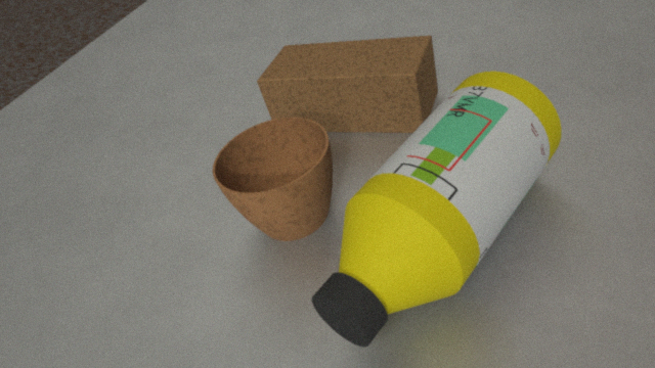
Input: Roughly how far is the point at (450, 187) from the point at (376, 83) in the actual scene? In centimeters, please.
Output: 13 centimeters
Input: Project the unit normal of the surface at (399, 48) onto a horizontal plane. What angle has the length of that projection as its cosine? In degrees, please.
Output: 90°
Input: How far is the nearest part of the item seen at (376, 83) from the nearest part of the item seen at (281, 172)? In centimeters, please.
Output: 5 centimeters
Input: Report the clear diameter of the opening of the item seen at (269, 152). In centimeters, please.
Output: 6 centimeters
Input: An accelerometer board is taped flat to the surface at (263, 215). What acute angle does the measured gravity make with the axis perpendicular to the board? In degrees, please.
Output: 79°
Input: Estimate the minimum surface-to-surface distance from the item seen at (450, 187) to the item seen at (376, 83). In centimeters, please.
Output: 3 centimeters
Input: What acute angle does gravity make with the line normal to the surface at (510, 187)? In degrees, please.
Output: 74°
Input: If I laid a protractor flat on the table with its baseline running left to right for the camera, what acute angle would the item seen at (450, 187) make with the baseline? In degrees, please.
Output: 50°
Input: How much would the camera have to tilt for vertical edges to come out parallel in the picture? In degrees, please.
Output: 39°
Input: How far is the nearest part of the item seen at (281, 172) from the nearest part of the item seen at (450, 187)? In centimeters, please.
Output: 3 centimeters
